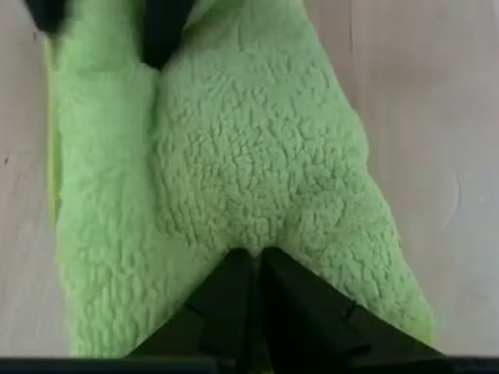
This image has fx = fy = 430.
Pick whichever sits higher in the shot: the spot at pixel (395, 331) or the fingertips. In the shot, the fingertips appear higher than the spot at pixel (395, 331).
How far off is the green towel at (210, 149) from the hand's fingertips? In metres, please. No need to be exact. It measures 0.03 metres.
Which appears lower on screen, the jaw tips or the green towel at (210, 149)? In the picture, the jaw tips appear lower than the green towel at (210, 149).
